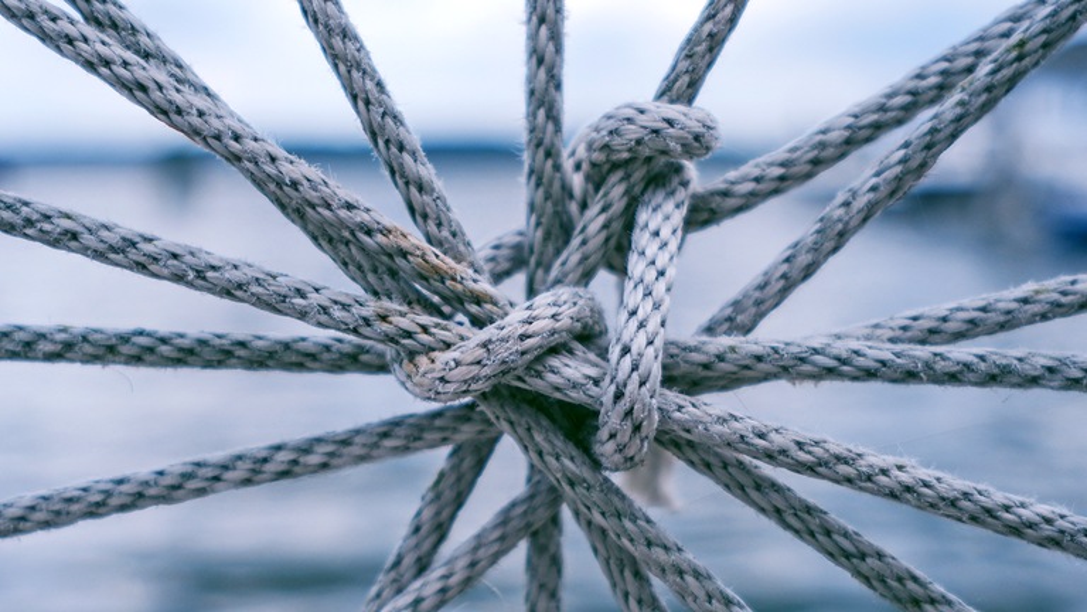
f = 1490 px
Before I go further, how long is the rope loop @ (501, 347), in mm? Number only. 44
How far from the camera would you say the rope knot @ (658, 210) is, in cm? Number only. 33.7
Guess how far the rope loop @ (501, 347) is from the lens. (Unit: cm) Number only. 31.3
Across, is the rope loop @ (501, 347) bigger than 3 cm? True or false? false
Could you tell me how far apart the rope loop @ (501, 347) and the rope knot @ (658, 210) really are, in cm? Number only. 5.2
